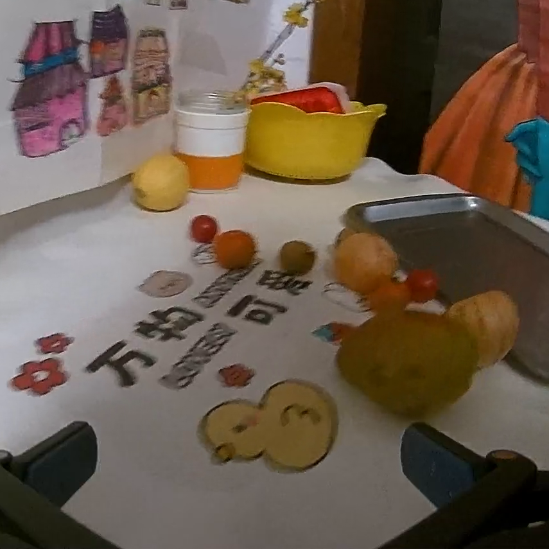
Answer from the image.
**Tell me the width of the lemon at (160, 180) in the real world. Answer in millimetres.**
~54 millimetres

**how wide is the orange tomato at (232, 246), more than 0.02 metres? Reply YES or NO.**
YES

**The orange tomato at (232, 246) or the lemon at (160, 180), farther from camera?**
the lemon

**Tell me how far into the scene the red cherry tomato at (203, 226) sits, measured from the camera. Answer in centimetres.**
~39.2 centimetres

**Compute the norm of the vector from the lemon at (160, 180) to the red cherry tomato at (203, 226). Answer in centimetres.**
~8.0 centimetres

